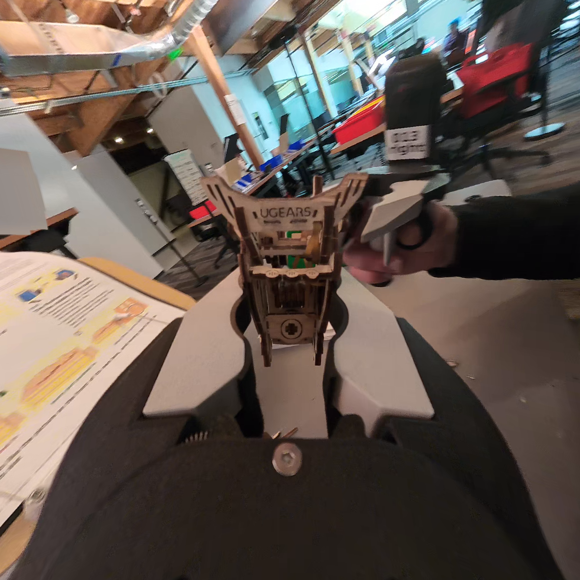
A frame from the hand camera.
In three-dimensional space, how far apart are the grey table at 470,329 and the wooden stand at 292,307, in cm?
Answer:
32.8 cm
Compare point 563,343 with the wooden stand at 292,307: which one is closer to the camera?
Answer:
The wooden stand at 292,307.
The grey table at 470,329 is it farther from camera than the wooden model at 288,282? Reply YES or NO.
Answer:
YES
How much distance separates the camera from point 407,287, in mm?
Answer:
I'd say 453 mm.
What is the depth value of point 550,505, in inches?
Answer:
I'd estimate 7.6 in.
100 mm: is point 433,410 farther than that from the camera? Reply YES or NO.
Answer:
NO
